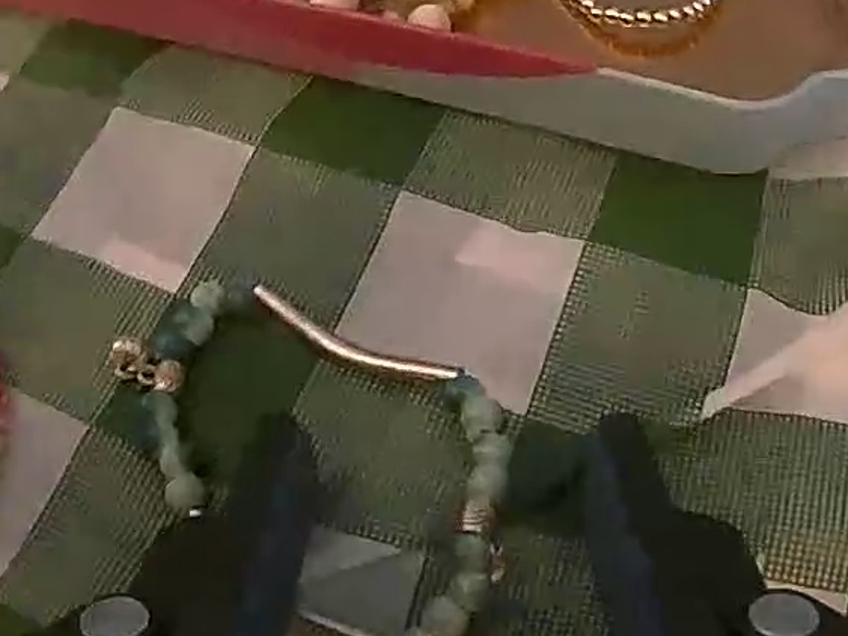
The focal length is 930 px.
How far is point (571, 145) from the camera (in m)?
0.161
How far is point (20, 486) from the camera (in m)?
0.122
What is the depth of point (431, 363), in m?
0.135
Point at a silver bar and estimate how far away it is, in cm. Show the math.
Pixel: (324, 341)
Edge pixels: (263, 308), (441, 383)
Size in pixels = √((441 − 263)² + (383 − 308)²) = 193 px
Real size ≈ 3.0 cm
Distance from the camera = focal length × real size / size in pixels = 930 × 3.0 / 193 = 14.5 cm
